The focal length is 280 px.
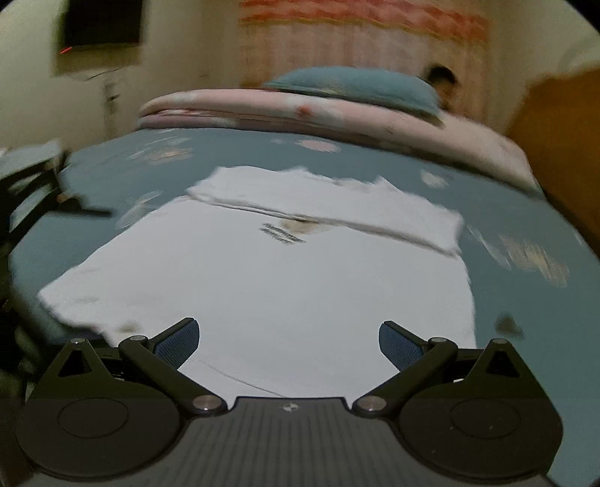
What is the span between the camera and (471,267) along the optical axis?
1.082 ft

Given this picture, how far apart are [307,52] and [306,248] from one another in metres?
2.567

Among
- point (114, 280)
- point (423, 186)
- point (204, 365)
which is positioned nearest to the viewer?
point (204, 365)

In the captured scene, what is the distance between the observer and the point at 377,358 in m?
0.212

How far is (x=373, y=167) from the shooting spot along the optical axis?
698 millimetres

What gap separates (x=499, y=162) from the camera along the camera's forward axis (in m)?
0.735

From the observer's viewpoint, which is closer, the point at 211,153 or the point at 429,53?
the point at 211,153

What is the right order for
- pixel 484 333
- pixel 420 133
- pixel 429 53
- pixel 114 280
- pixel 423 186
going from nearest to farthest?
pixel 484 333 < pixel 114 280 < pixel 423 186 < pixel 420 133 < pixel 429 53

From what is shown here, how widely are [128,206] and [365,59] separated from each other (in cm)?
242.3

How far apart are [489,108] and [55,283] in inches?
111.62

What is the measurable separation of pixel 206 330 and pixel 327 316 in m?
0.109

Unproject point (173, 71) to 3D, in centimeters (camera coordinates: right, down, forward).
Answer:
(-105.1, -165.9, 190.6)

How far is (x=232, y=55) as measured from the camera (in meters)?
2.311

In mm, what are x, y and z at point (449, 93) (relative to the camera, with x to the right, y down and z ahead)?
(828, -871, 1105)

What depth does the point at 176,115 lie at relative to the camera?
119.3 cm

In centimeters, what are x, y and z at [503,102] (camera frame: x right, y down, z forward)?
(181.8, -134.5, 158.9)

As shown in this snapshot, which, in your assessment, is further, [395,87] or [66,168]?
[395,87]

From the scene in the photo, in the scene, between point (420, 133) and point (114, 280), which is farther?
point (420, 133)

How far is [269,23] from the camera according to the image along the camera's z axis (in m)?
1.996

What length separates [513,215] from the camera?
523mm

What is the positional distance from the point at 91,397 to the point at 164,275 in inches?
10.17

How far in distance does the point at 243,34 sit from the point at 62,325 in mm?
3058

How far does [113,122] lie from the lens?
61.49 inches
